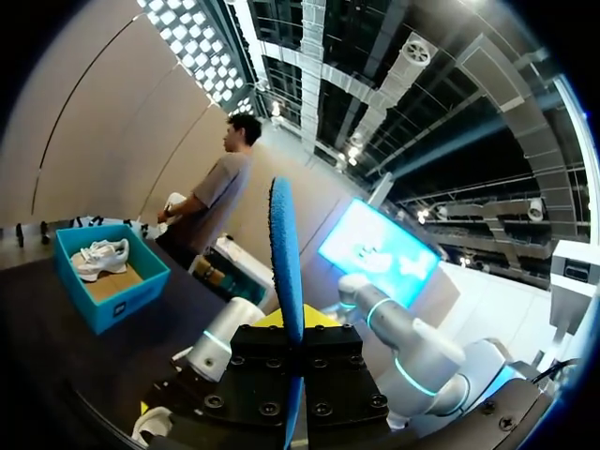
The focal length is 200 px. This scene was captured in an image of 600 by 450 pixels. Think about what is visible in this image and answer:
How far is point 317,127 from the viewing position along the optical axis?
6525mm

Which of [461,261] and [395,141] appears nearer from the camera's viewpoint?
[395,141]

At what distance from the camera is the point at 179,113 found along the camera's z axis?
158.4 cm

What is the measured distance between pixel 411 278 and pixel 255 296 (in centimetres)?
148.2

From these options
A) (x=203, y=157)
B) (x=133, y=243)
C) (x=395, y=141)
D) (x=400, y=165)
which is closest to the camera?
(x=133, y=243)

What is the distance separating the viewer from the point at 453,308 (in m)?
2.047

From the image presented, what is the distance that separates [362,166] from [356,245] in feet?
22.534

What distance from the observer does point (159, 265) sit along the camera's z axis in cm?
60.6

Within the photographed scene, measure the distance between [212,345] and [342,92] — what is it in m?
6.159

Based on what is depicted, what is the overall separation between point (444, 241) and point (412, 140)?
443.5 centimetres

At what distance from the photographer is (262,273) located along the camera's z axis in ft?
6.107

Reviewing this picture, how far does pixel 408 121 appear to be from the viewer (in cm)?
421.5

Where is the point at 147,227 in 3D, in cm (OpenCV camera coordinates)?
(-200.6, -3.1, 209.2)

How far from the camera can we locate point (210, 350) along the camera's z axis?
29.9 cm

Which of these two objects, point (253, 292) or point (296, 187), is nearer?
point (253, 292)

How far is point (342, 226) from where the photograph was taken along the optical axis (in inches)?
71.98

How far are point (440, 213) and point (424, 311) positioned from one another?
19.522 ft

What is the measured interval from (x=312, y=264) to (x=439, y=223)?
7.289m

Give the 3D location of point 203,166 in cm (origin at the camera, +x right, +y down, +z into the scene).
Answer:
(-120.3, -80.8, 224.4)

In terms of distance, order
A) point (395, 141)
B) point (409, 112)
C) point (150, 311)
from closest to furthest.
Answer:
point (150, 311), point (409, 112), point (395, 141)

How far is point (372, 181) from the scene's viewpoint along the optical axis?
7810 mm

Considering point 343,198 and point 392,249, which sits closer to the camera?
point 392,249

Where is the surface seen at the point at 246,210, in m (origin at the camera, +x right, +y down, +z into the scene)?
(-0.654, -0.241, 2.431)
